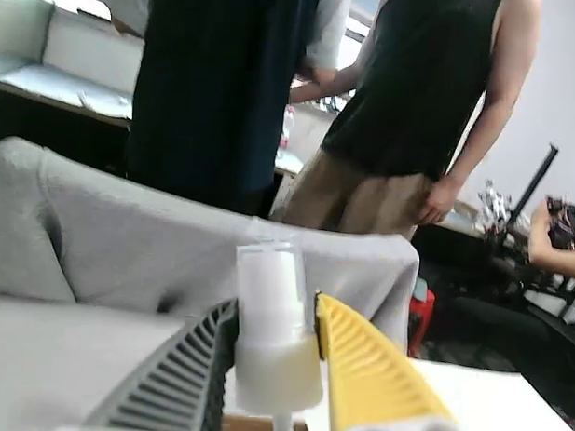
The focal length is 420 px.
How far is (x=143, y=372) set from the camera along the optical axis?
90 millimetres

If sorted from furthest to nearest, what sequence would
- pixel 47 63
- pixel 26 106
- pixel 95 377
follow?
pixel 47 63, pixel 26 106, pixel 95 377

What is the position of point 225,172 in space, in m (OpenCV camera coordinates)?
(-0.116, -0.081, 0.795)

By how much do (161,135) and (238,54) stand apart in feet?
0.646

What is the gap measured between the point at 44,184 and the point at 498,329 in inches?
61.18

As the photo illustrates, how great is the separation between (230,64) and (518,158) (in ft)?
7.771

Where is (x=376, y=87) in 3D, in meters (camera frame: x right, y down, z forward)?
(0.207, -0.295, 0.973)

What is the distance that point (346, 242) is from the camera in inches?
19.56

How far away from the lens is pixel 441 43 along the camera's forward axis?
902 millimetres

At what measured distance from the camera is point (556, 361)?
1.452m

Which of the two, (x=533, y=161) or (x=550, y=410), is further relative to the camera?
(x=533, y=161)

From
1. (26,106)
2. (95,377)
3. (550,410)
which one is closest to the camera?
(95,377)

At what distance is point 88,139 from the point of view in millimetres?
1400

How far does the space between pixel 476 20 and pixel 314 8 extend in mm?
350

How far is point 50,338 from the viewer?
0.438 m

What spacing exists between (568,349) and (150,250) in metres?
1.554

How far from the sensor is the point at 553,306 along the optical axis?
5.604 feet

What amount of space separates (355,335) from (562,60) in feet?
9.418

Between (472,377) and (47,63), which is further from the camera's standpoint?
(47,63)

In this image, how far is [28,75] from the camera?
4.622 ft

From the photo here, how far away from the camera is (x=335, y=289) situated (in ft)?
1.686

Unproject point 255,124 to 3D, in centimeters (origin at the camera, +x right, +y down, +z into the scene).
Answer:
(-5.8, -16.7, 77.2)

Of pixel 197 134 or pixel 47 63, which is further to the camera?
pixel 47 63
